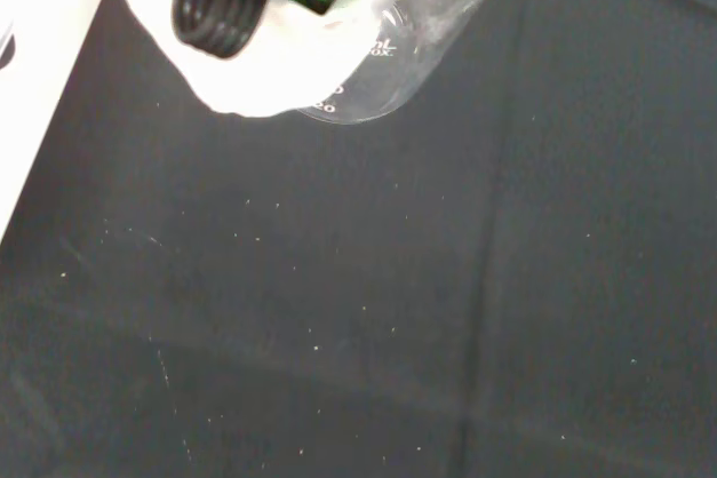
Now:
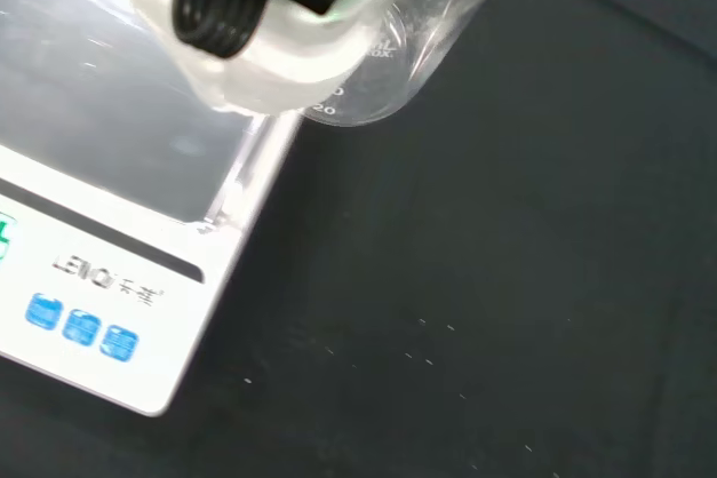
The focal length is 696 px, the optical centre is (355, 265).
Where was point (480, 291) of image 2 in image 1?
[305, 167]
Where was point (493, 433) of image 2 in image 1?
[329, 299]
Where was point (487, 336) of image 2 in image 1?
[316, 209]
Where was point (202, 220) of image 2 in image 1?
out of view
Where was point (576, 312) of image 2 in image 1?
[404, 178]
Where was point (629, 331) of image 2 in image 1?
[458, 190]
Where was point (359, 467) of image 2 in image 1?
[193, 344]
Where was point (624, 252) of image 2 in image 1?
[448, 117]
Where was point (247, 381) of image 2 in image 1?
[63, 275]
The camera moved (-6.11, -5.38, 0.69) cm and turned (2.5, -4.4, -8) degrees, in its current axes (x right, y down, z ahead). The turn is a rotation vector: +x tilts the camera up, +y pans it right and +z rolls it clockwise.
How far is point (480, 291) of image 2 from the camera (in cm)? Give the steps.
Same point in image 1: (305, 167)
Lens distortion: small
With the camera's turn undone = (305, 167) rotated by (-2.5, 4.4, 8) degrees = (370, 196)
Disparity in x = 370 - 480 = -110 px
Pixels from centre = 370 - 355 = 15 px
Depth = (focal length * move right - pixels from centre * move ahead) / disparity = (696 * (-6.11) - 15 * 0.69) / (-110) = (-4252.56 - 10.35) / (-110) = -4262.91 / (-110) = 38.8 cm
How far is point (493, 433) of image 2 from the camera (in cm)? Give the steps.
Same point in image 1: (329, 299)
Lens distortion: small
With the camera's turn undone = (329, 299) rotated by (-2.5, 4.4, 8) degrees = (376, 329)
Disparity in x = 376 - 493 = -117 px
Pixels from centre = 376 - 355 = 21 px
Depth = (focal length * move right - pixels from centre * move ahead) / disparity = (696 * (-6.11) - 21 * 0.69) / (-117) = (-4252.56 - 14.49) / (-117) = -4267.05 / (-117) = 36.5 cm
